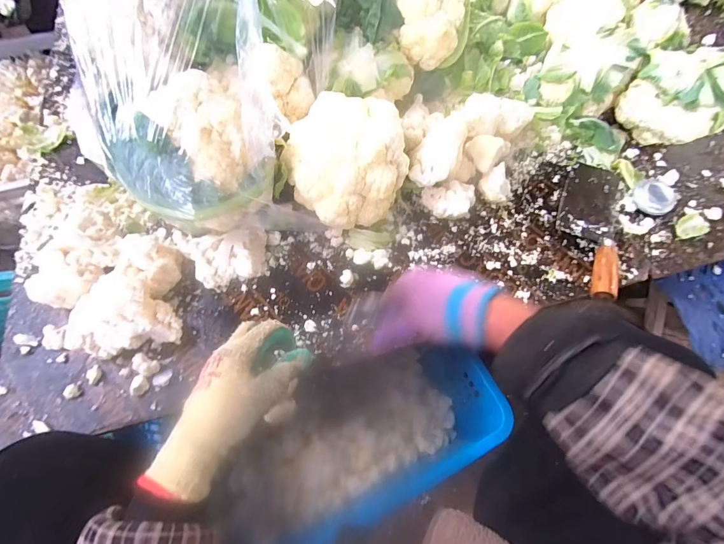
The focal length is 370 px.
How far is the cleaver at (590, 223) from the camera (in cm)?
57.3
